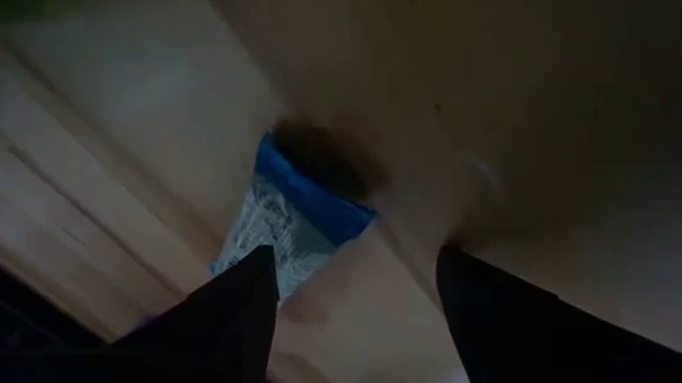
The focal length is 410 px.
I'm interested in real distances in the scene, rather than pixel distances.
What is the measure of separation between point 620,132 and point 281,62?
66 mm

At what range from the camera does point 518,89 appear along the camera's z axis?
73 millimetres

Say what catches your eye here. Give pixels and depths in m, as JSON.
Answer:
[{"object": "blue-and-white candy", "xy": [285, 220], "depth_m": 0.110}]

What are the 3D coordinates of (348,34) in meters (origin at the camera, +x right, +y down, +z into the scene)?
(0.001, -0.030, 0.078)

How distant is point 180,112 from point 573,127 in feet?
0.312

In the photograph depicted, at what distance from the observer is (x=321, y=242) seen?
0.108 metres

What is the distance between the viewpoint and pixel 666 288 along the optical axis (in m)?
0.089

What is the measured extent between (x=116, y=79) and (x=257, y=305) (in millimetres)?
80

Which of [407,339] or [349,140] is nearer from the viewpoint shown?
[349,140]

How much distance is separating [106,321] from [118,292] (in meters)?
0.104

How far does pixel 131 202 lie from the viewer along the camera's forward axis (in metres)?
0.164

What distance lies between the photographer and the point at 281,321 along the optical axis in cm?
18.7

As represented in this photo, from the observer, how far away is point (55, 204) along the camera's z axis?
199 mm

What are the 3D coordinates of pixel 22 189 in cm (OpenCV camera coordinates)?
(-16.1, -0.1, 20.1)

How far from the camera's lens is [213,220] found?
147mm

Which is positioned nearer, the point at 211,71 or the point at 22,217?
the point at 211,71

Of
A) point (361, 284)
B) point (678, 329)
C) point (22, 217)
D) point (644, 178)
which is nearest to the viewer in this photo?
point (644, 178)

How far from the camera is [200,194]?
0.139 m
